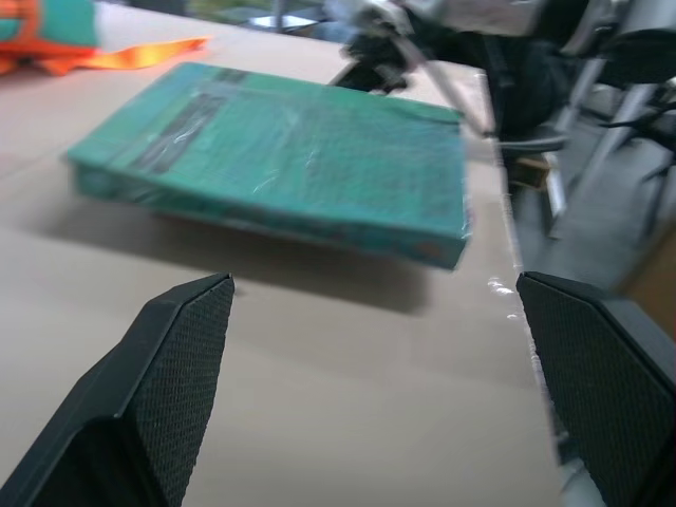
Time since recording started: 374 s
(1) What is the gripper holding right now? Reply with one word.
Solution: Nothing
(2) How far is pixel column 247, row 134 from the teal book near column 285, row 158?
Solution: That's roughly 3.8 centimeters.
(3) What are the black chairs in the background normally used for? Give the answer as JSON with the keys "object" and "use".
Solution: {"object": "chair", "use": "sitting"}
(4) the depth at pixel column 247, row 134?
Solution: Somewhere near 27.5 centimeters.
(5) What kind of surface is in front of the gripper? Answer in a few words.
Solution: A flat, light tan tabletop
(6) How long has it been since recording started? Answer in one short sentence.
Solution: It has been 374 seconds since recording started.
